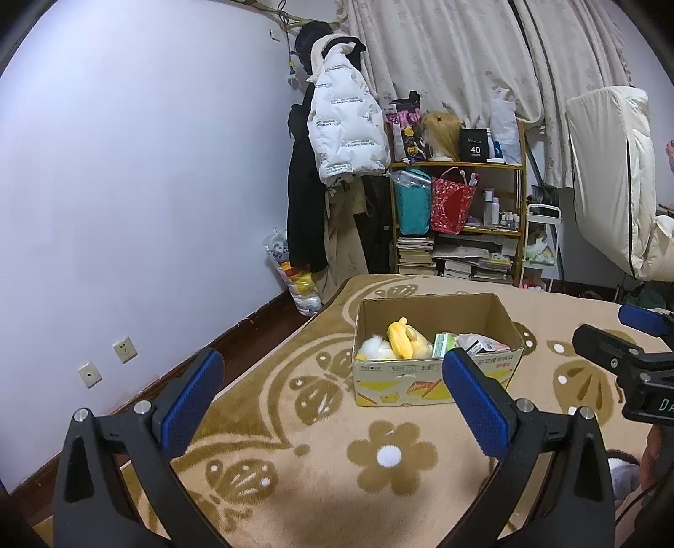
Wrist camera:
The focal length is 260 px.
If I'm looking through this camera, how far away is the white fluffy toy near (373, 348)? No need to be exact. Tell me briefly.
About 337 mm.
How far back from the lens is the yellow plush toy near (405, 337)? No need to be exact. Tell me briefly.
Approximately 322 mm.
Which one's nearer, the green packet near (445, 344) or the wooden shelf near (491, 231)? Tell me briefly.
the green packet
how far away is the wooden shelf near (491, 231) from the yellow plush toy near (405, 337)
No need to be exact. Answer in a sentence.
The distance is about 1052 mm.
Report the depth value at the spot at pixel (357, 201). No need to be exact. Answer in a sentence.
The depth is 1283 mm.
Determine the distance from the green packet near (445, 344) to the wall near (127, 190). No need to be exact. Tell me briefly.
Close to 1096 mm.
distance the white fluffy toy near (373, 348) and the spot at pixel (208, 340)
No need to be exact. Tell me briefly.
Roughly 1041 mm.
